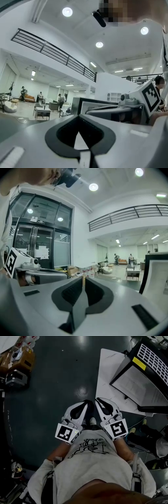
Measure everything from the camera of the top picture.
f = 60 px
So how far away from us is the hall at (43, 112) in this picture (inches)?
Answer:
82.6 inches
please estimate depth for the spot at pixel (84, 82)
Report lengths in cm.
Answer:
408.6 centimetres
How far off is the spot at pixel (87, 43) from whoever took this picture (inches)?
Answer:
179.6 inches
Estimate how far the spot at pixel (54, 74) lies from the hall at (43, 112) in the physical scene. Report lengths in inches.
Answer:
97.1 inches
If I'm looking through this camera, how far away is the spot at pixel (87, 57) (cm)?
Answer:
503.1 centimetres
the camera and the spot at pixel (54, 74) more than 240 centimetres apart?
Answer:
yep
